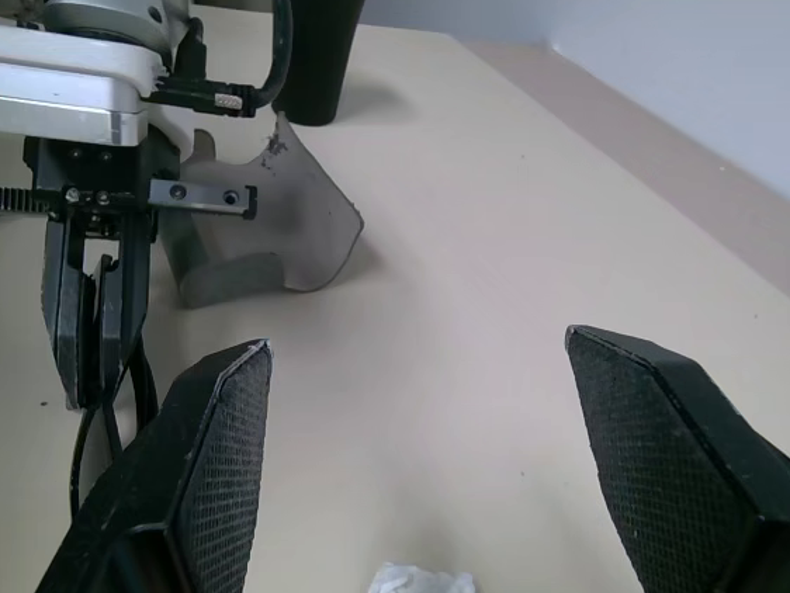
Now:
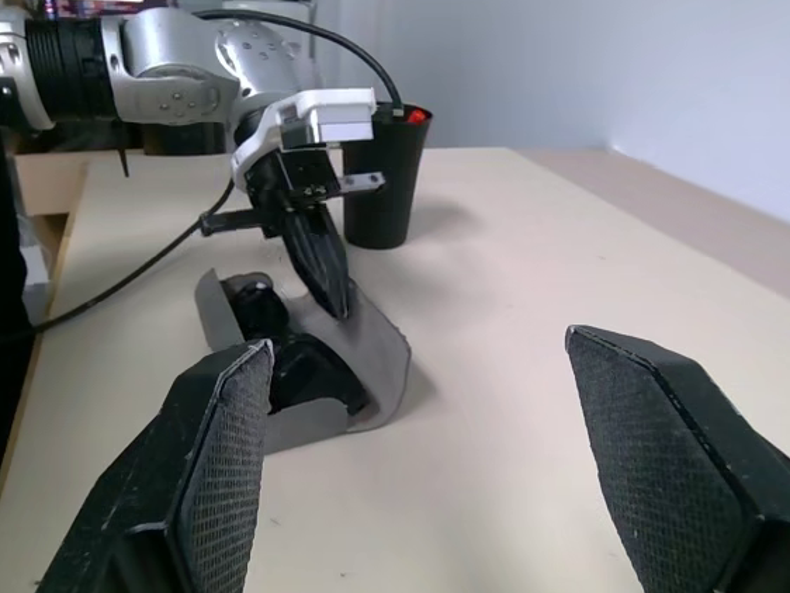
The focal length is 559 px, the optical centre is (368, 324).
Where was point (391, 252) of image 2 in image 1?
[320, 130]
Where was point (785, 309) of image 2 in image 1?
[675, 221]
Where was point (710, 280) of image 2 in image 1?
[617, 188]
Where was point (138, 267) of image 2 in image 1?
hidden
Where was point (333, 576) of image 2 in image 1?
hidden
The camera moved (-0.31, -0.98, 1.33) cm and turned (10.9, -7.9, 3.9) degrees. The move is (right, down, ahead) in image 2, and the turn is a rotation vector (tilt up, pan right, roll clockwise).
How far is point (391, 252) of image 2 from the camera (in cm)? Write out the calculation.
Match in image 1: (320, 130)
Lens distortion: small
With the camera's turn undone = (320, 130) rotated by (-10.9, 7.9, -3.9) degrees = (389, 245)
Disparity in y = 245 - 252 = -7 px, too small to triangulate
Depth by eye ≈ 50.1 cm
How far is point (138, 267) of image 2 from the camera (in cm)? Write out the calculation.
Match in image 1: hidden, so can't triangulate
Depth by eye ≈ 43.8 cm
